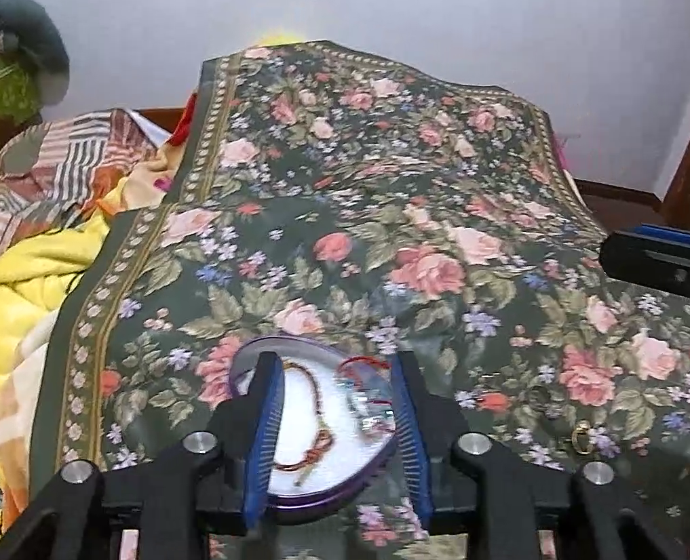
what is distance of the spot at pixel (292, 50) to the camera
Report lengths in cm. 70.4 cm
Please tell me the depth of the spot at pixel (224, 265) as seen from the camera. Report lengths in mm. 314 mm
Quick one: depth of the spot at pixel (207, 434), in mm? 81 mm
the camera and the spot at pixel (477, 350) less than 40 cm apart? yes
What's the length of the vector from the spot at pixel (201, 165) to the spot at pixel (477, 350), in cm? 42.5 cm
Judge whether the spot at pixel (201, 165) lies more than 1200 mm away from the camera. no
